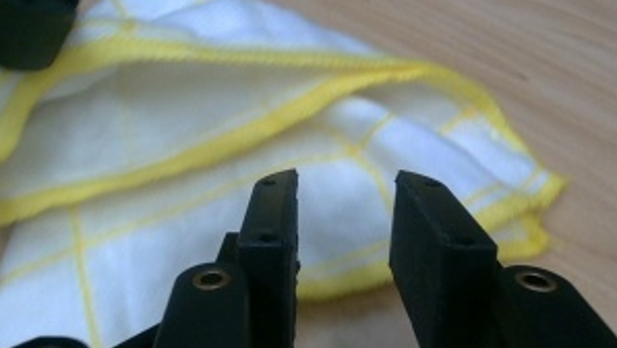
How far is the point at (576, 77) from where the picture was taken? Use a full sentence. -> The camera's distance to the point at (576, 77) comes out to 21.4 centimetres.
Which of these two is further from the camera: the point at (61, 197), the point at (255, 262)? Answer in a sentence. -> Of the point at (61, 197) and the point at (255, 262), the one with the larger depth is the point at (61, 197).
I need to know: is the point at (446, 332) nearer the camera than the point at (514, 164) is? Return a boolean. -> true
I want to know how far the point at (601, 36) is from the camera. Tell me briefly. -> The depth at the point at (601, 36) is 23.6 centimetres.
